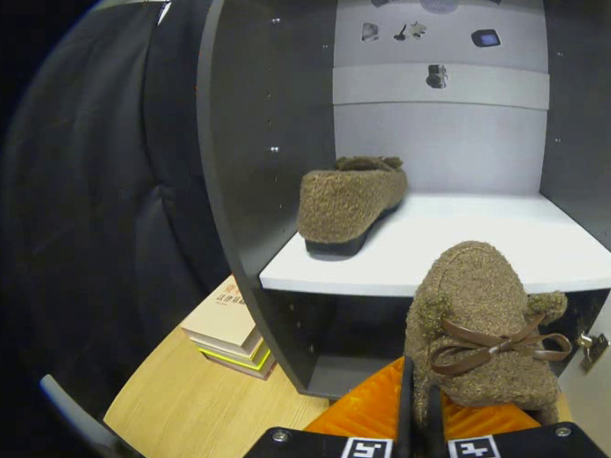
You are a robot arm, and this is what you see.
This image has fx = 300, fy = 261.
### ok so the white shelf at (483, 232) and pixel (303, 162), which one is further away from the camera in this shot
Pixel (303, 162).

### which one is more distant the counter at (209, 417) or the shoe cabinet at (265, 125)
The counter.

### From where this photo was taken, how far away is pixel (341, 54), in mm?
403 mm.

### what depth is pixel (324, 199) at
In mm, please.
244 mm.

